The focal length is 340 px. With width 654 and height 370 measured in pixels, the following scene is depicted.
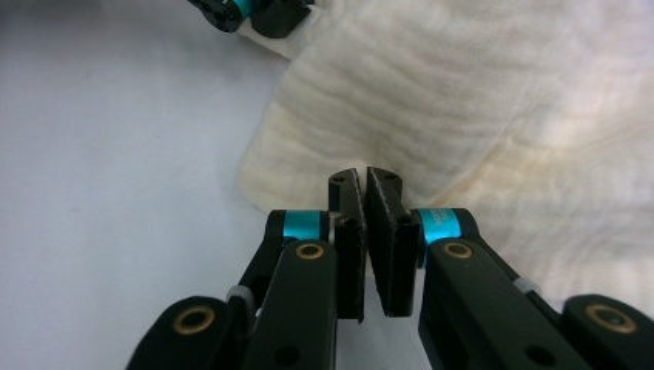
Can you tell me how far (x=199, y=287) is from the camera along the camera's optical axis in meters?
0.113

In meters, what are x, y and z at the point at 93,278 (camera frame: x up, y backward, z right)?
(-0.033, -0.118, -0.083)

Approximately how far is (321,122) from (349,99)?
1.3 centimetres

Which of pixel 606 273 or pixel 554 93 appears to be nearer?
pixel 606 273

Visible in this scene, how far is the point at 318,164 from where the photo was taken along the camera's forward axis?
119mm

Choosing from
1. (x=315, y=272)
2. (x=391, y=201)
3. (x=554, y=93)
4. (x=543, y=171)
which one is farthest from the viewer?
(x=554, y=93)

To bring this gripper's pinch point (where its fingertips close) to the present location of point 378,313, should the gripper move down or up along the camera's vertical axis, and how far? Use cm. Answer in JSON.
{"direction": "down", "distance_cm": 3.0}

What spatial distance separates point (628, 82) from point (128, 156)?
20.0cm

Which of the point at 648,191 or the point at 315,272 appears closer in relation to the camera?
the point at 315,272

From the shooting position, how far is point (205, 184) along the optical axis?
0.432ft

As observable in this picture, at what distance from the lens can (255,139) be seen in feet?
0.412

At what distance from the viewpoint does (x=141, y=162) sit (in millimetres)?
139

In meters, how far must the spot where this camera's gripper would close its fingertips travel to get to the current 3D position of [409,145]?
0.028

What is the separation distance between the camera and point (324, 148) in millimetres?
122

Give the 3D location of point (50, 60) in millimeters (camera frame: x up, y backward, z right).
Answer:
(65, -176, -146)

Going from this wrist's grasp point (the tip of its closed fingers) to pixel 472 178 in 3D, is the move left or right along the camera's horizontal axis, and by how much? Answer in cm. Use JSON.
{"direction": "right", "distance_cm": 3.9}

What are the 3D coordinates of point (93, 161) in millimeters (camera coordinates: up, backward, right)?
(10, -142, -100)

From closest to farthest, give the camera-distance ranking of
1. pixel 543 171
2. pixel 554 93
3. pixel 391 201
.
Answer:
pixel 391 201 → pixel 543 171 → pixel 554 93

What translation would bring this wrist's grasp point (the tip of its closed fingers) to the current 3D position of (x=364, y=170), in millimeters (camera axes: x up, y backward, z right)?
(11, -3, 4)

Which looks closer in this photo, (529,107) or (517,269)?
(517,269)

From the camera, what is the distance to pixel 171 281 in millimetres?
115

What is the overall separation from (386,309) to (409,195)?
42 millimetres

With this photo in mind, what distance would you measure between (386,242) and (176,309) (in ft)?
0.152

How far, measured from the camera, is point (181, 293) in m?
0.112

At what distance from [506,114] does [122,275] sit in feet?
0.481

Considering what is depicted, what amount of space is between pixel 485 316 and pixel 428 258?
0.063ft

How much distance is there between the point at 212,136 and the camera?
14.2 centimetres
